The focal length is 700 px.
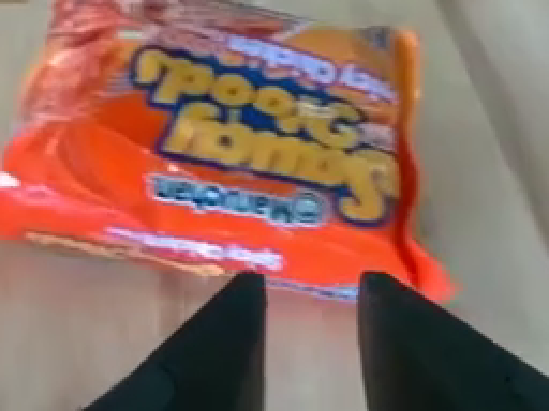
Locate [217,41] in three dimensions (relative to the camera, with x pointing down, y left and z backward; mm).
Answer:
(-54, 19, -226)

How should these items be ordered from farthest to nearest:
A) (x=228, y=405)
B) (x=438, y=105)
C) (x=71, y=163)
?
(x=438, y=105) → (x=71, y=163) → (x=228, y=405)

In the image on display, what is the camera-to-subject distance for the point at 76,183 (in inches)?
7.51

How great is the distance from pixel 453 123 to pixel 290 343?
0.123 m

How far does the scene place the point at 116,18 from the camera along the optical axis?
8.98 inches

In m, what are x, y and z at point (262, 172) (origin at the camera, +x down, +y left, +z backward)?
(-0.010, 0.004, -0.200)

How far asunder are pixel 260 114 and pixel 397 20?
137mm

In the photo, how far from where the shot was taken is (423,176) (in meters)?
0.258

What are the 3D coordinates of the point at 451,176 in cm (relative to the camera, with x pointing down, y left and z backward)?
(-1.1, -6.5, -25.9)

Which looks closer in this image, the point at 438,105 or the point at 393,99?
the point at 393,99

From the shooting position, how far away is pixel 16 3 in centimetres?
29.5

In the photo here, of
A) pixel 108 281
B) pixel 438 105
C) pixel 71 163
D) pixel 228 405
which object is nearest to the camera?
pixel 228 405

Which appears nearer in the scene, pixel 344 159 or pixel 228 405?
pixel 228 405

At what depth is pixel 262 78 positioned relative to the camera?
221 mm

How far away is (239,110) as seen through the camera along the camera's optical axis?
0.212 metres

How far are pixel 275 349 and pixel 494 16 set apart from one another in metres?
0.212

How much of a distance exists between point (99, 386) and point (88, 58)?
0.100 metres

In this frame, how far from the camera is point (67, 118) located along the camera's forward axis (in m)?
0.200

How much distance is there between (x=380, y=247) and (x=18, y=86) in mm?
155

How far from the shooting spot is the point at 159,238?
0.195 meters

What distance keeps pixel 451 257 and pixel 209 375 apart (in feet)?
0.583

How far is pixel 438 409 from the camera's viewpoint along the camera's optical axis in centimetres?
7.3

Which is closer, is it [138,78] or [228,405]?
[228,405]
